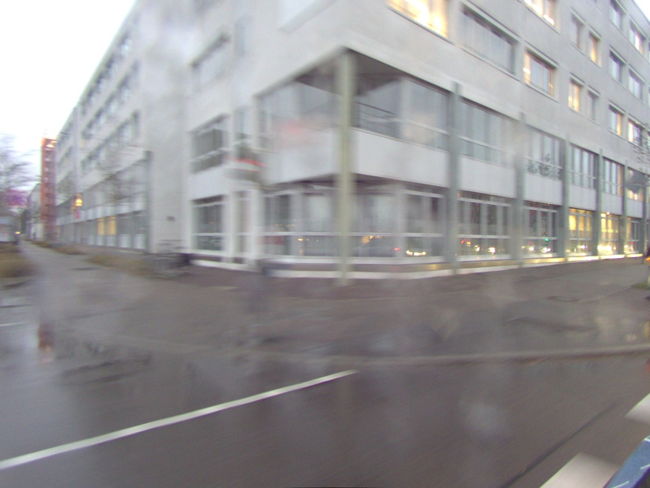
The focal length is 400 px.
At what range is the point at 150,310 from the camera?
853cm

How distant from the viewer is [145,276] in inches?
554

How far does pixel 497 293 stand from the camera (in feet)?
35.4

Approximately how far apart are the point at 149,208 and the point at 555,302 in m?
26.3

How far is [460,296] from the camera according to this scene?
1022cm

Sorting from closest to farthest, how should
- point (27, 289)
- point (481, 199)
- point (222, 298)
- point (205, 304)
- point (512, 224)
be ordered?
point (205, 304)
point (222, 298)
point (27, 289)
point (481, 199)
point (512, 224)

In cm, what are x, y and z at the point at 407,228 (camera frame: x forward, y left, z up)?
(1409, -288, 53)

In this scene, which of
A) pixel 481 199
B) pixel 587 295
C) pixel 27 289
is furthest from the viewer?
pixel 481 199

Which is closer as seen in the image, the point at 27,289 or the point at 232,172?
the point at 27,289

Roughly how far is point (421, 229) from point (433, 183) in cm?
183

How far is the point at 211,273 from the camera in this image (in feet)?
50.0

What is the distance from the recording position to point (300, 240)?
1416 cm

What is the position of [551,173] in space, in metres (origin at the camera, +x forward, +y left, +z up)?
(23.98, -13.67, 4.12)

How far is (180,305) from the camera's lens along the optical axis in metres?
9.04

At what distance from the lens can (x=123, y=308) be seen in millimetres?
8812

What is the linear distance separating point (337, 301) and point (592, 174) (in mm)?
22544

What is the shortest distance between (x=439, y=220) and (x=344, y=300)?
7001mm

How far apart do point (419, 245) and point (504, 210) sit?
7233 mm

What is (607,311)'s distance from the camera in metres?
8.66

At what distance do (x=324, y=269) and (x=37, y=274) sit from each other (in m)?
11.1

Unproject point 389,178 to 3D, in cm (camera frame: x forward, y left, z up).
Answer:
(1367, -219, 214)

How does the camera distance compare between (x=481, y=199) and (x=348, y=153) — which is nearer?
(x=348, y=153)

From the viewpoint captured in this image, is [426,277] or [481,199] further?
[481,199]
